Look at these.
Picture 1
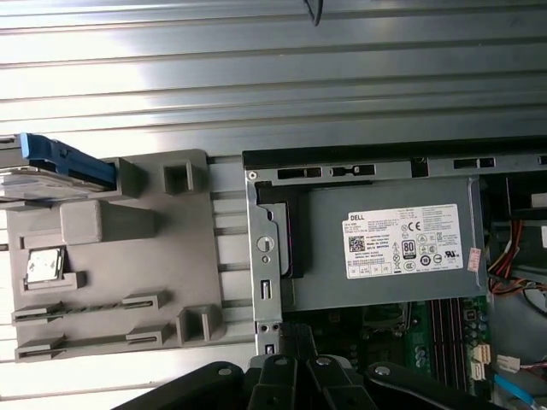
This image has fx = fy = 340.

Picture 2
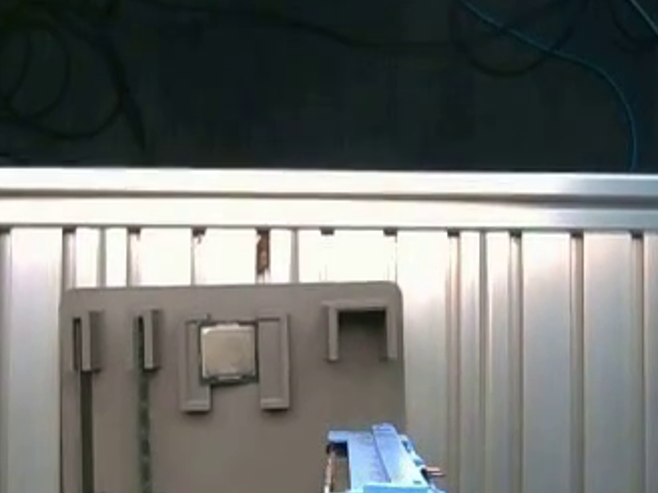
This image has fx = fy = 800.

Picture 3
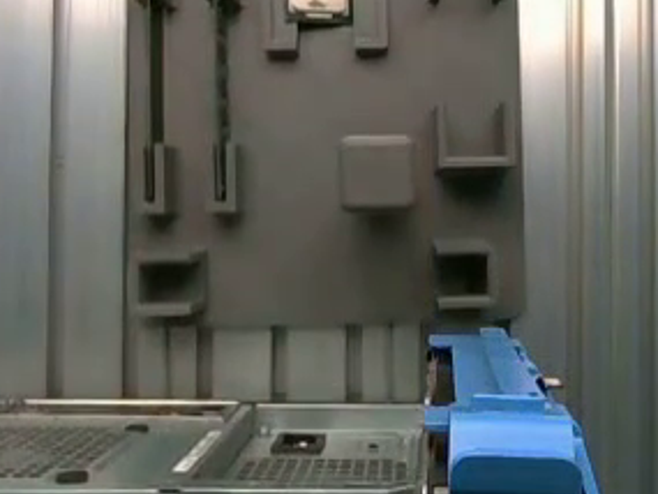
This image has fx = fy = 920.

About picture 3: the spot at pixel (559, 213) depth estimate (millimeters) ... 485
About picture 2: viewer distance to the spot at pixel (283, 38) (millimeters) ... 1379
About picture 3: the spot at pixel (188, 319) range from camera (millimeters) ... 495
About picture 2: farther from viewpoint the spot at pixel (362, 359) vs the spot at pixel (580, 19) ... spot at pixel (580, 19)
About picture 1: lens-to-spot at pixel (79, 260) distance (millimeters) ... 359
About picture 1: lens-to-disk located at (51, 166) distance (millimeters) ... 232
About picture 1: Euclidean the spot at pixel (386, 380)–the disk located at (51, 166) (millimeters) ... 243
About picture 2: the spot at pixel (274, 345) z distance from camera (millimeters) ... 476
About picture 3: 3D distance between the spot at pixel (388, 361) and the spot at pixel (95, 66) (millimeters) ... 224
